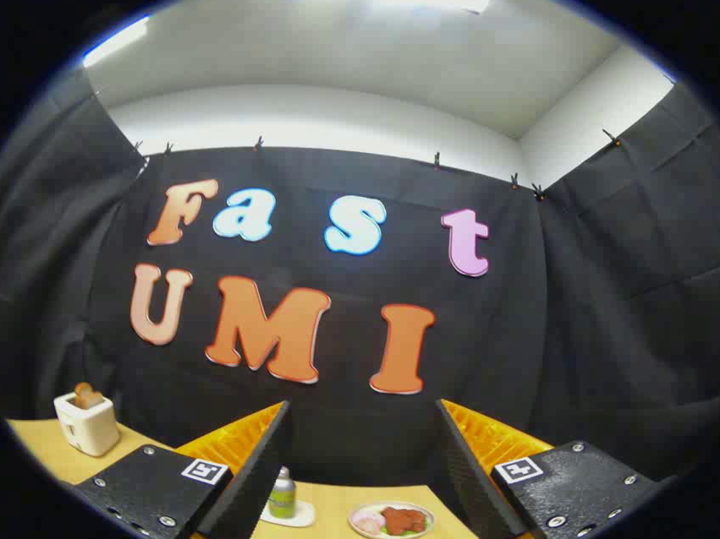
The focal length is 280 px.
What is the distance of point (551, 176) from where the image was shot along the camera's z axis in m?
1.483

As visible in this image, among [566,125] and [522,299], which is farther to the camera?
[566,125]

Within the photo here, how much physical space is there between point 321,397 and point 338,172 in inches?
36.31

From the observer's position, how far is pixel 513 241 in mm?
944

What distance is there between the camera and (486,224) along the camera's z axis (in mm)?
981

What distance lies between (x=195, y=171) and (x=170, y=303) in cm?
69.8

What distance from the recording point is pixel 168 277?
820 mm

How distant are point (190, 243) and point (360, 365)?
76.8 cm

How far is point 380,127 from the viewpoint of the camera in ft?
5.460

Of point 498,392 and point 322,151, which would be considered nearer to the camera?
point 498,392

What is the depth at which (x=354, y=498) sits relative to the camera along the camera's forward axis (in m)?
0.496

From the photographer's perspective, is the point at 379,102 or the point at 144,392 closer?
the point at 144,392

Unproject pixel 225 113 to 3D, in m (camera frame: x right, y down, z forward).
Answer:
(-0.961, -1.308, 1.509)

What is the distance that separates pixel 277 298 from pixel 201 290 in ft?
0.903

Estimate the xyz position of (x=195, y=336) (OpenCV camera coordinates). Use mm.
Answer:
(-528, 233, 747)

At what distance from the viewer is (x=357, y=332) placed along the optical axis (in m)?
0.788

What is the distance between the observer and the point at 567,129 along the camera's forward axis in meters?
1.239
